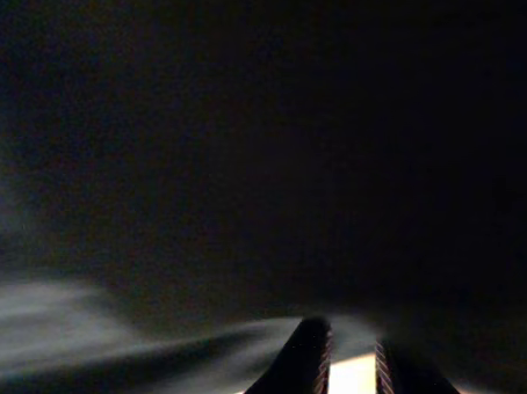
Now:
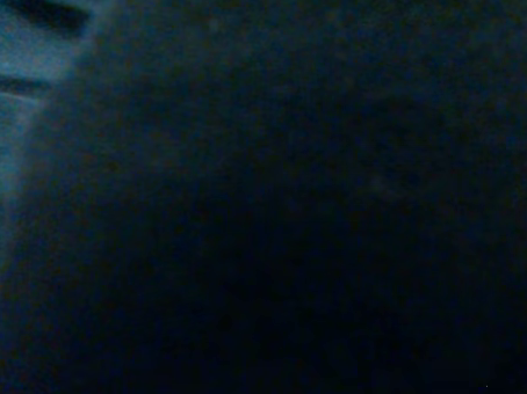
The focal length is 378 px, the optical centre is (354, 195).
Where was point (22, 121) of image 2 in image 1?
out of view
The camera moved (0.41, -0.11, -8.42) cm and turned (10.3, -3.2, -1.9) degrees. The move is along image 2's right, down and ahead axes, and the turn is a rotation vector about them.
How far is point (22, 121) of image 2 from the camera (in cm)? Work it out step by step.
In image 1: out of view, so can't triangulate
Depth by eye ~ 14.5 cm
